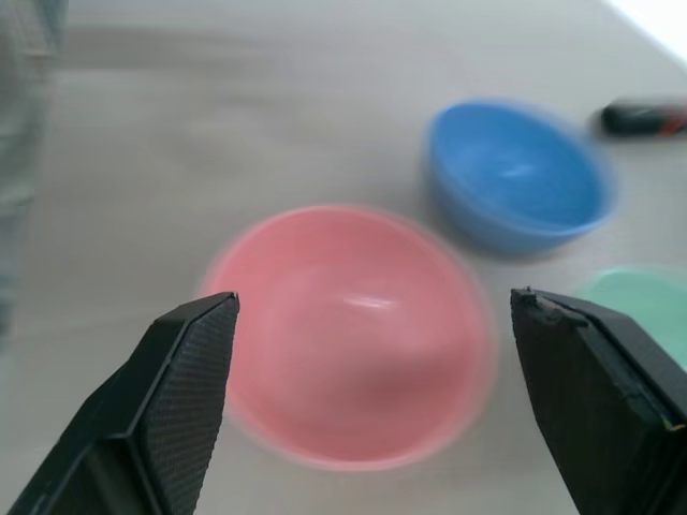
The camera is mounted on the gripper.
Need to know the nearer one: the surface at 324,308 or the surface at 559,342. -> surface at 559,342
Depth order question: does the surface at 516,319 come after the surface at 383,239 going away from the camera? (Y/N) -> N
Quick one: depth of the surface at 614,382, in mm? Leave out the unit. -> 63
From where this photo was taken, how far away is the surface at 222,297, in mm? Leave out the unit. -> 96
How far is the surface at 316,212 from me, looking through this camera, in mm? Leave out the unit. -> 254
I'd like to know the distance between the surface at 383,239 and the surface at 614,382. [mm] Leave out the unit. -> 206
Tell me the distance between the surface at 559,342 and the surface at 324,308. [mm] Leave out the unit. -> 192
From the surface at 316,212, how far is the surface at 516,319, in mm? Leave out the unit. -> 170
